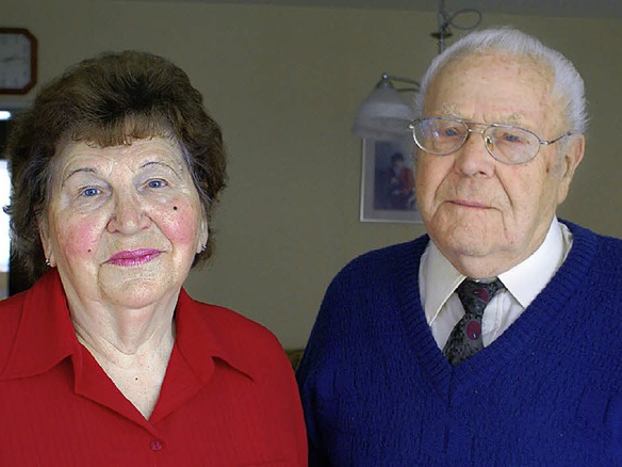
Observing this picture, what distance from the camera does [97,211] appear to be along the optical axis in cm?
136

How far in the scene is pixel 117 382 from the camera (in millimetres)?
1421

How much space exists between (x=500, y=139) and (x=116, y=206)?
683 mm

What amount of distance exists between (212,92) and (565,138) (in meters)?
3.97

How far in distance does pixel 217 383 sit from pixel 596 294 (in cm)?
72

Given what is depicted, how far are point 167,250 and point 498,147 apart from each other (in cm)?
62

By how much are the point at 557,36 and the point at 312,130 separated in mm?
1835

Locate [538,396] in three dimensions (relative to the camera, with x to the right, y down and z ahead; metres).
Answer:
(0.40, 0.28, 1.37)

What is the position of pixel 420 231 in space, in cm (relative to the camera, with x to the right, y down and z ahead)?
(74, -1, 536)

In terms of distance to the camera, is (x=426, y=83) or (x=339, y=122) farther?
(x=339, y=122)

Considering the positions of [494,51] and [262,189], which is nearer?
[494,51]

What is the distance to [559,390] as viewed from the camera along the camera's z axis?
1.36 metres

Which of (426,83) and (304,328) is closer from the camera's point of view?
(426,83)

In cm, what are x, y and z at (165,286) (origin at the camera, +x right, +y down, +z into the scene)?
(-26, 9, 140)

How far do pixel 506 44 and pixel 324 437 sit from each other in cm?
87

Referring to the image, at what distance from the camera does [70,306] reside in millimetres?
1440

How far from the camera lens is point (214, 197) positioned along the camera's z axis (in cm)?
159

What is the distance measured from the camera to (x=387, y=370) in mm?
1543

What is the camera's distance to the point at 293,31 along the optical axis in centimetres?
521

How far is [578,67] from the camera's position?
17.9 feet

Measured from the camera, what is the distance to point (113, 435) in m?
1.31
